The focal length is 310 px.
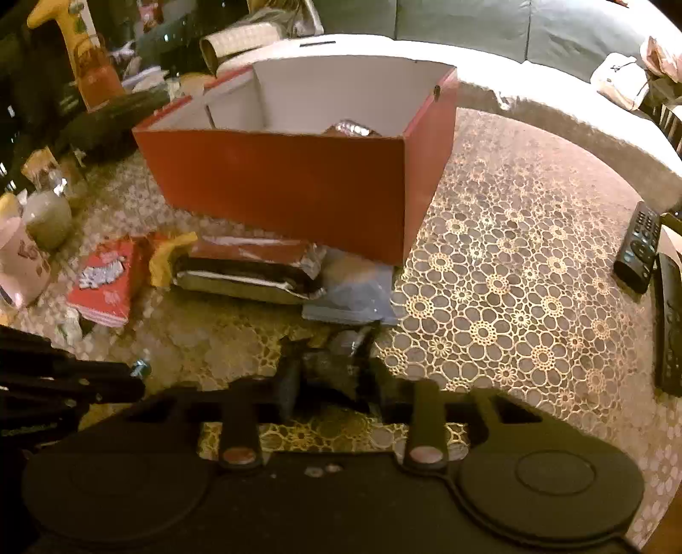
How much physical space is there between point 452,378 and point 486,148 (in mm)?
305

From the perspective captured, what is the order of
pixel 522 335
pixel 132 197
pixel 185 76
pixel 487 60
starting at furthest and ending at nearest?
pixel 185 76 > pixel 487 60 > pixel 132 197 > pixel 522 335

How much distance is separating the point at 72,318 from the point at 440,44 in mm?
1597

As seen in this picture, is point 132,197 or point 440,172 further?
point 132,197

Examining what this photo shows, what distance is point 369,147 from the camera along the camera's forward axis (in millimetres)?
160

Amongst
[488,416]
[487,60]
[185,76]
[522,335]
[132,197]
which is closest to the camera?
[488,416]

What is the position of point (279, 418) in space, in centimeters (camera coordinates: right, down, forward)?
(-1.6, 3.7, 8.6)

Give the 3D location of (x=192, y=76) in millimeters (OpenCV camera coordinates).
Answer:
(-672, -1020, 1152)

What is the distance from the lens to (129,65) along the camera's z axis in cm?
221.0

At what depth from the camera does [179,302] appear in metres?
0.247

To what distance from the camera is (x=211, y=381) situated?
0.663 ft

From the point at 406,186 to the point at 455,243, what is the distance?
93 mm

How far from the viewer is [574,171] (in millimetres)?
304

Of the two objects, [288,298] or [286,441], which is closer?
[286,441]

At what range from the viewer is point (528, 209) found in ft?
0.873

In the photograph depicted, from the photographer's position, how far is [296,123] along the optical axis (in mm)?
404

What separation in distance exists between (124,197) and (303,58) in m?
0.318

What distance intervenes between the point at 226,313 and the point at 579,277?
0.296m

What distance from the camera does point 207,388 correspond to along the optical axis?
19.9 centimetres

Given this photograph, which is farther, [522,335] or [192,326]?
[192,326]

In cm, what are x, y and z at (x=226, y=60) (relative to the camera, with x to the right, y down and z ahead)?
(-53.9, -115.5, 122.0)

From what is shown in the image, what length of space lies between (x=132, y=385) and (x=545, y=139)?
559 mm

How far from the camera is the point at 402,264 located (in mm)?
232
